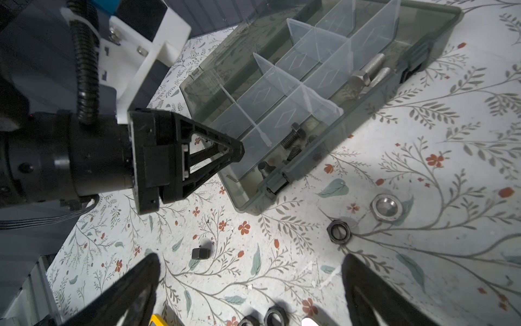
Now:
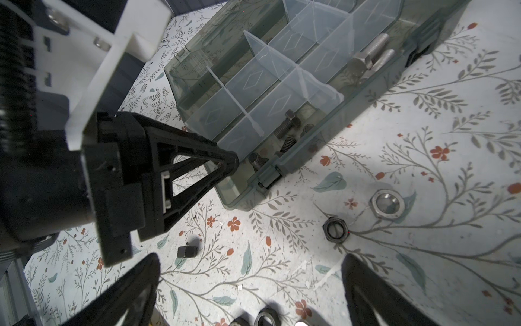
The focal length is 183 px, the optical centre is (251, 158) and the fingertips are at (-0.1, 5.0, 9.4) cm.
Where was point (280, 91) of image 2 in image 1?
[286, 105]
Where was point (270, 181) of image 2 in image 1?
[277, 187]
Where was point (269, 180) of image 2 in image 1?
[276, 185]
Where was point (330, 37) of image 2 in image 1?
[331, 58]
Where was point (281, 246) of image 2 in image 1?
[288, 248]
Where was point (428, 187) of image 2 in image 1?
[424, 191]
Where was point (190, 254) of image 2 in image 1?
[204, 256]
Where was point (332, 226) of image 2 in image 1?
[336, 229]
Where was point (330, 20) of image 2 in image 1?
[331, 42]
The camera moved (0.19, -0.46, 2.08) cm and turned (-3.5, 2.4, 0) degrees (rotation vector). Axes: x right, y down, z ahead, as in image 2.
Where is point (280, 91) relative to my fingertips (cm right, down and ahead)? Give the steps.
In image 1: (286, 105)
Lens distortion: small
Corrected for the turn = (286, 105) rotated by (3.5, -2.4, 0) degrees = (279, 93)
Parallax in y = 93 - 91 = 2 px, too small to triangulate
Depth by eye ≈ 20.5 cm
Right of the camera ≈ 3.3 cm
Down from the camera ≈ -7.0 cm
Offset = (right, down, depth) - fingertips = (3.3, -7.0, 20.5) - (-0.1, 5.0, 9.4) = (3.4, -12.0, 11.1) cm
Between the fingers? no
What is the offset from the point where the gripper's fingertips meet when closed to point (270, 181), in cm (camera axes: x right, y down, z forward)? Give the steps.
In image 1: (277, 187)
Lens distortion: small
Corrected for the turn = (277, 187) rotated by (3.5, -2.4, 0) degrees = (269, 176)
Parallax in y = 176 - 181 = -5 px, too small to triangulate
Depth by eye ≈ 18.9 cm
Right of the camera ≈ 2.0 cm
Down from the camera ≈ 2.2 cm
Offset = (right, down, depth) - fingertips = (2.0, 2.2, 18.9) - (-0.1, 5.0, 9.4) = (2.1, -2.8, 9.5) cm
Between the fingers? no
